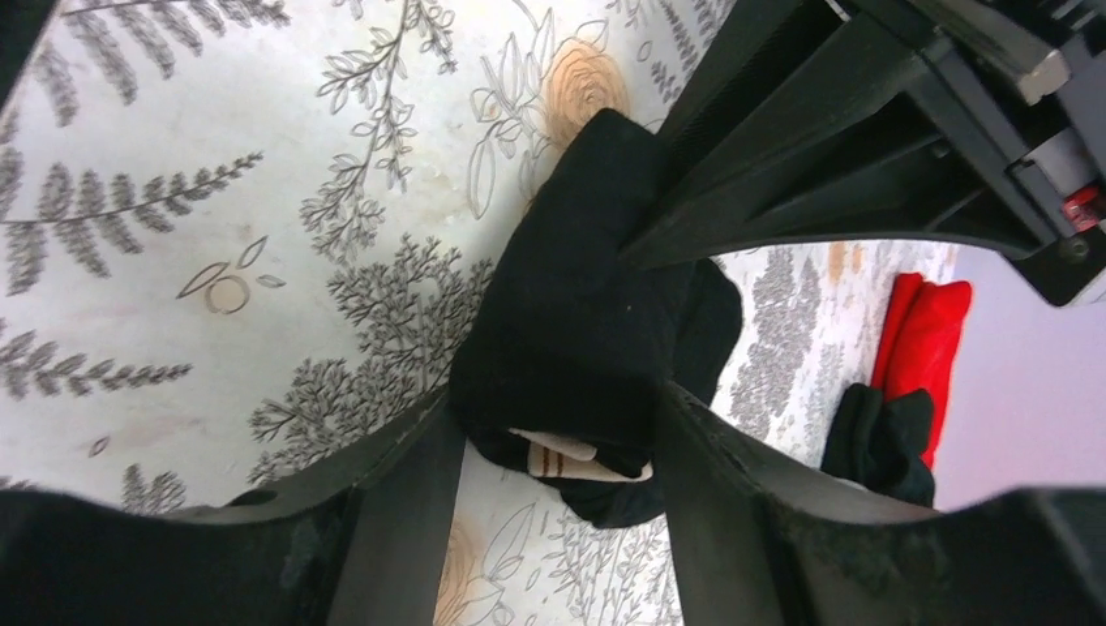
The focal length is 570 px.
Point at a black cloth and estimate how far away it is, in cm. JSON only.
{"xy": [877, 442], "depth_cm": 36.6}
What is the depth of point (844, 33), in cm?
11.7
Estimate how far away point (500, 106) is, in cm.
15.0
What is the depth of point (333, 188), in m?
0.122
